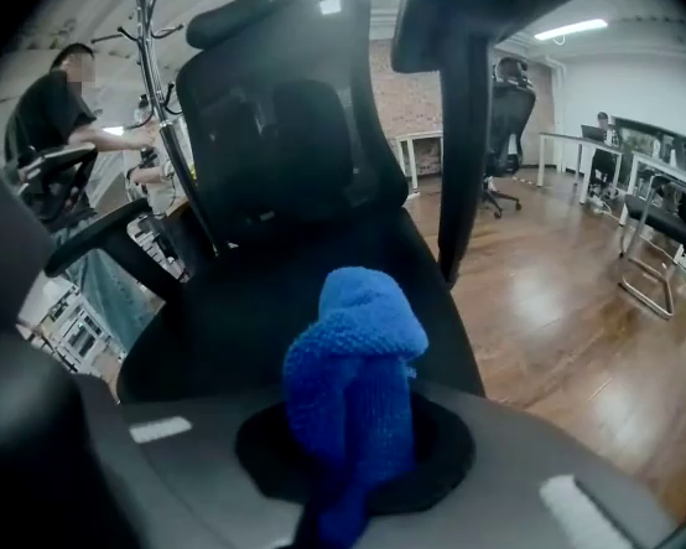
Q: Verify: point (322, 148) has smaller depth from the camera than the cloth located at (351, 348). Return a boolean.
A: False
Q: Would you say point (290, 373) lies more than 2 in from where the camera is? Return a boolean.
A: True
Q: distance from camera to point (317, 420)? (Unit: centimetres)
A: 6.1
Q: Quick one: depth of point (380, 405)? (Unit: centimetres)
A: 6.2
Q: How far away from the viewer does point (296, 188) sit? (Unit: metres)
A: 0.356
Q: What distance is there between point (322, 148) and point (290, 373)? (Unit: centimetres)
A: 36.9
